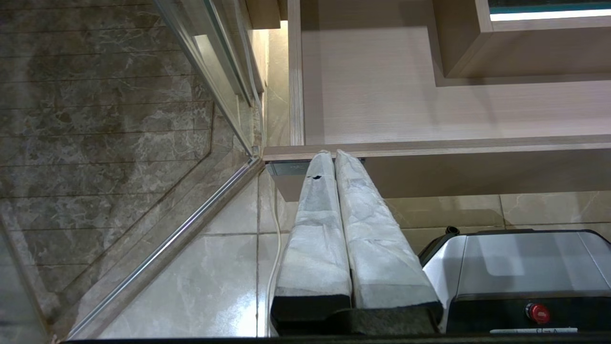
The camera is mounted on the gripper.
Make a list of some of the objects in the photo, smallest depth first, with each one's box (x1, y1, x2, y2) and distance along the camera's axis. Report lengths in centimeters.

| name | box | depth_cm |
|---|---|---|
| glass shower door | [155, 0, 260, 156] | 42.4 |
| wooden shelf unit | [433, 0, 611, 78] | 45.2 |
| wooden shelf unit | [263, 0, 611, 198] | 54.5 |

